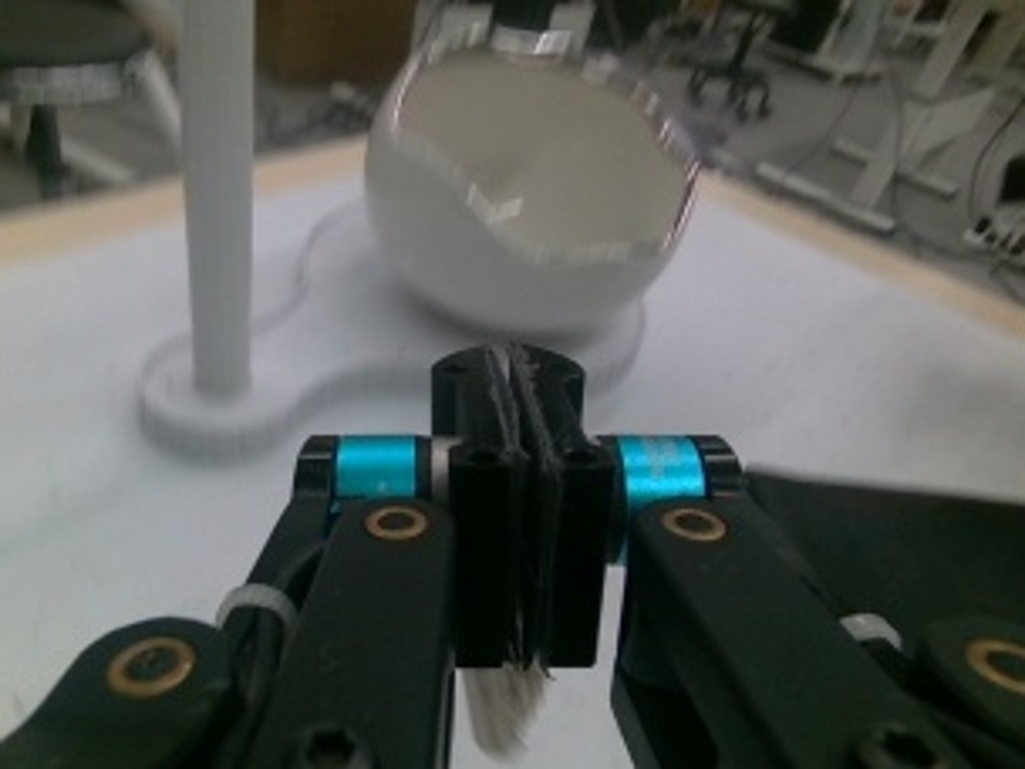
Relative to the camera, the white bowl sits at a depth of 343 mm.
The breadth of the white bowl is about 120 mm.
